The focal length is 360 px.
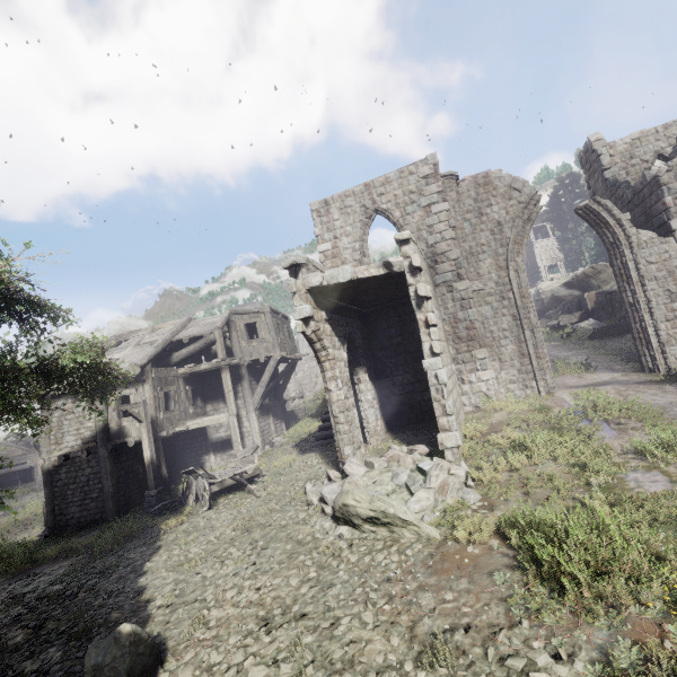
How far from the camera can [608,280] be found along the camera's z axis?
1531 inches

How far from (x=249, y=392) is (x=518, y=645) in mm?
17840

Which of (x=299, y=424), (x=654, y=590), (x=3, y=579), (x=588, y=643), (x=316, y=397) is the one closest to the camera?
(x=588, y=643)

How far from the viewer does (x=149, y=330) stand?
2144 cm

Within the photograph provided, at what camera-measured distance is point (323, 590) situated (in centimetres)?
595

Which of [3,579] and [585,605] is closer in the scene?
[585,605]

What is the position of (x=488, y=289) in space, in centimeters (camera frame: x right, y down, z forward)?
(611, -200, 1459)

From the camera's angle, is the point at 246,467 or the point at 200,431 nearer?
the point at 246,467

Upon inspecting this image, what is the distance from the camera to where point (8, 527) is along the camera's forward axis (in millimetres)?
21301

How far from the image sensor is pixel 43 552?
13288 millimetres

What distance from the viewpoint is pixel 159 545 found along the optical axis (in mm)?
10144

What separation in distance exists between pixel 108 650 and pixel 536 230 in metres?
61.1

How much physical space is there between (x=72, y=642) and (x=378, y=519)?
5902 mm

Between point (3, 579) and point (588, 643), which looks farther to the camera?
point (3, 579)

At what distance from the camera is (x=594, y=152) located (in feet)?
55.7

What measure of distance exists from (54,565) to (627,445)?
1613 cm

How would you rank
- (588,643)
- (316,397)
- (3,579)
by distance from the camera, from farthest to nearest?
(316,397)
(3,579)
(588,643)

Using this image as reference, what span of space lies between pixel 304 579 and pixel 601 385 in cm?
1229

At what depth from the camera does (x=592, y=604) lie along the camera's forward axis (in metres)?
4.09

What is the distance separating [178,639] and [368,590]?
3.13m

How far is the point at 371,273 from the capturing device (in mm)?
10765

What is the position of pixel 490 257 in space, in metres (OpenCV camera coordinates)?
(6.21, -3.29, 14.61)

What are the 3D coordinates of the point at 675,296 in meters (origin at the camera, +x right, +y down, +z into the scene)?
(11.89, -1.49, 12.47)
